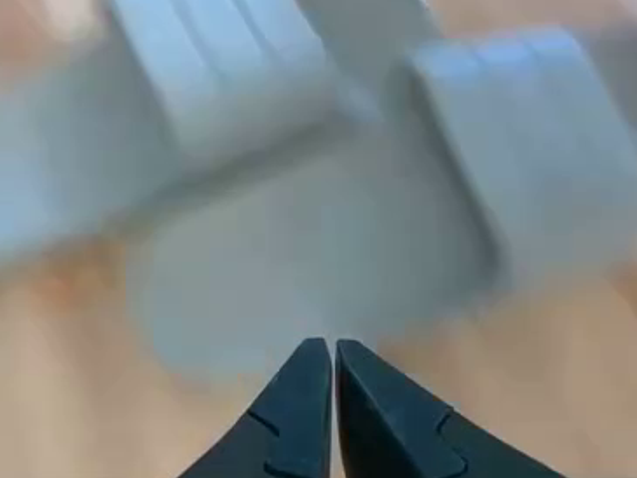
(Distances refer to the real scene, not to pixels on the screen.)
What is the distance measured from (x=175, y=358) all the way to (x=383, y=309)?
9.1 cm

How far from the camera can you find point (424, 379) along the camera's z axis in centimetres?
22.7

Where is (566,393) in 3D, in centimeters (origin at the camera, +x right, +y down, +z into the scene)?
(9.6, 6.0, 22.1)

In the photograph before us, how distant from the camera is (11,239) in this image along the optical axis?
0.253 m

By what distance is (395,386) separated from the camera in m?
0.084

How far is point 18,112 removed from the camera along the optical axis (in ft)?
0.924

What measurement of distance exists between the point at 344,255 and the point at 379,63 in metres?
0.098

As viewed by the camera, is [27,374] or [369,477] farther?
[27,374]

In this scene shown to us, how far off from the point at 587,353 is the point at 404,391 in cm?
17.4

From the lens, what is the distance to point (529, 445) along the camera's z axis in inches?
8.43

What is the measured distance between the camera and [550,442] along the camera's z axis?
214mm

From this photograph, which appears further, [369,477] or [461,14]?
[461,14]

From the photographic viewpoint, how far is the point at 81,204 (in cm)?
25.9

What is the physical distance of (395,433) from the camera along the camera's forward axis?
0.231 feet

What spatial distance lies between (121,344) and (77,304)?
3.0cm

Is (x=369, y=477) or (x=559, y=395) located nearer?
(x=369, y=477)

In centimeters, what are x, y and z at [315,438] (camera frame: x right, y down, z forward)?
(0.0, 2.4, 6.6)

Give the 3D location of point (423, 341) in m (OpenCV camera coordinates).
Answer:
(0.043, 0.042, 0.234)

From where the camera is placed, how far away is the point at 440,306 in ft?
0.764

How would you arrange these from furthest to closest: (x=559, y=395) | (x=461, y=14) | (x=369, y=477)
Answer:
(x=461, y=14) > (x=559, y=395) > (x=369, y=477)

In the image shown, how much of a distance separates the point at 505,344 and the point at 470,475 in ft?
0.596

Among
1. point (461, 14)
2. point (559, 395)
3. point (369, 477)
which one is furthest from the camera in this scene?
point (461, 14)

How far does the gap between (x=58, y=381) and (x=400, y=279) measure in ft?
0.505
